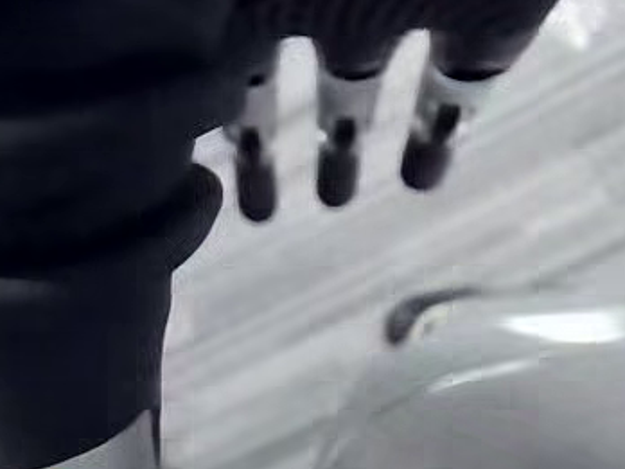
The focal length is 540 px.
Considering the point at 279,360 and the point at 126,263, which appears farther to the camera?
the point at 279,360

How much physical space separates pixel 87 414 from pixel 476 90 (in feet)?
0.352

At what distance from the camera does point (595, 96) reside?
61.1cm

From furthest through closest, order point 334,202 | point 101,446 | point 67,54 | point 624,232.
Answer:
point 624,232 → point 334,202 → point 101,446 → point 67,54

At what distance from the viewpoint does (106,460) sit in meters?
0.077

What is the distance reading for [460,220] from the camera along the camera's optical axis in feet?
1.999

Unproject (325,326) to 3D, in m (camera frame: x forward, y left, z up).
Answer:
(0.604, -0.014, -0.103)

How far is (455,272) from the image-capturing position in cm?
59.6

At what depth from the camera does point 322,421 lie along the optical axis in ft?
1.879

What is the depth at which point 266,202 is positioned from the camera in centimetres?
17.0

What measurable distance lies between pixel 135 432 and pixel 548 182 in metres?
0.594

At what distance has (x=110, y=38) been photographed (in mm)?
50

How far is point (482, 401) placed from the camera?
5.71 inches

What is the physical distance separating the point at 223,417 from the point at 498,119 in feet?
1.500

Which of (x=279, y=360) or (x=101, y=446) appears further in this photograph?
(x=279, y=360)

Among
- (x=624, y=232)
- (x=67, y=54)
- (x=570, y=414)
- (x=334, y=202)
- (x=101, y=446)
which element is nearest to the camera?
(x=67, y=54)

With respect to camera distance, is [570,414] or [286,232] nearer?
[570,414]

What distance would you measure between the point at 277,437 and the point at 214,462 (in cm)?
7.8

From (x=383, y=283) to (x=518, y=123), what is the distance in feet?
0.767

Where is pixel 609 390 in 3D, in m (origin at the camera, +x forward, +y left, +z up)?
(0.138, -0.075, -0.040)

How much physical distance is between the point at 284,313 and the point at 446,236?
7.89 inches

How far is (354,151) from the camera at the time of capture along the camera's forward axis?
163 millimetres

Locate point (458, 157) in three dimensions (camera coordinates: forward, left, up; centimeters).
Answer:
(62.8, -16.5, 8.7)
